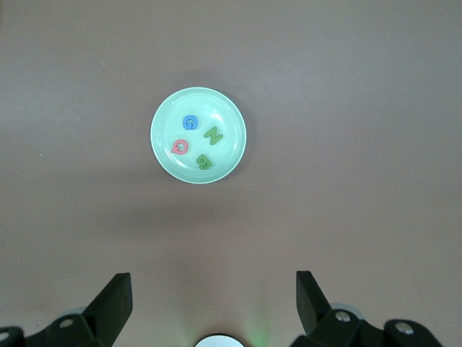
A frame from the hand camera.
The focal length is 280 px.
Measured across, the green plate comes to 196 millimetres.
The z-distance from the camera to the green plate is 594 millimetres.
